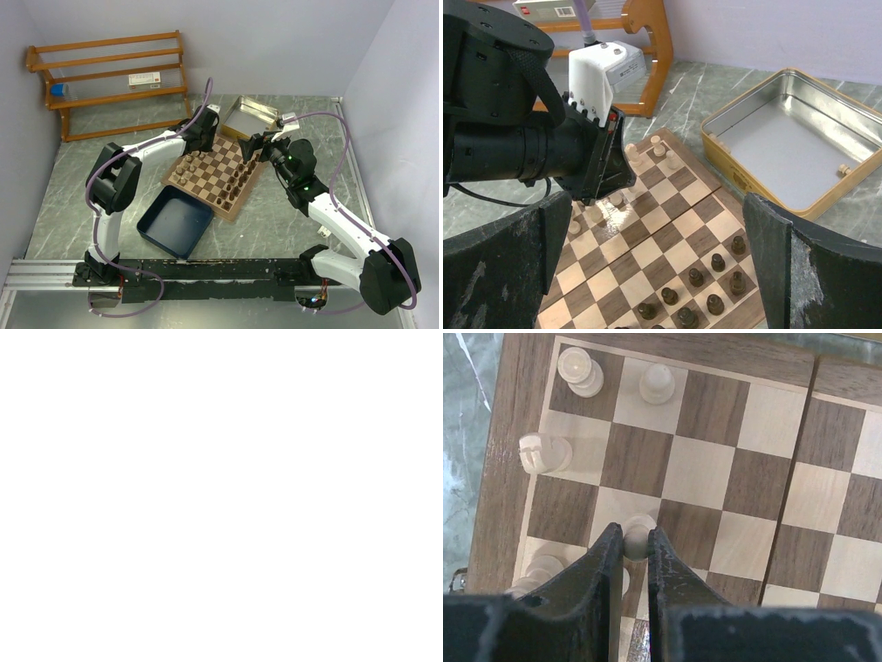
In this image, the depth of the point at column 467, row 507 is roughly 202mm.
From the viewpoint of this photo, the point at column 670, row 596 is 81mm away.
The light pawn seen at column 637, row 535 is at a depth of 145mm.
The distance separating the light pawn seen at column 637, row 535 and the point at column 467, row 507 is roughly 113mm.
